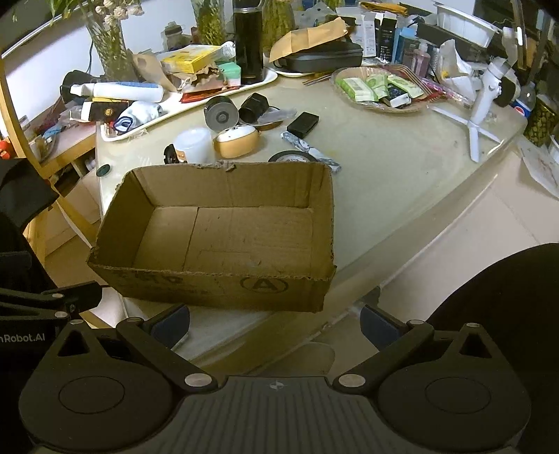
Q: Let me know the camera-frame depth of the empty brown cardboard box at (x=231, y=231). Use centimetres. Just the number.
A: 30.3
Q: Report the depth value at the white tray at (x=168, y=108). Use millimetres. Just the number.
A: 488
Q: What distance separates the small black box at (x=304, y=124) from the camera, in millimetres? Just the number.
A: 412
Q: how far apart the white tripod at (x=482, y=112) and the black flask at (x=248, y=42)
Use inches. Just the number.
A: 21.0
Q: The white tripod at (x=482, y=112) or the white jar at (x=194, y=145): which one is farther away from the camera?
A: white tripod
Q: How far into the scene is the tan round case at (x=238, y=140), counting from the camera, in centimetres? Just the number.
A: 35.3
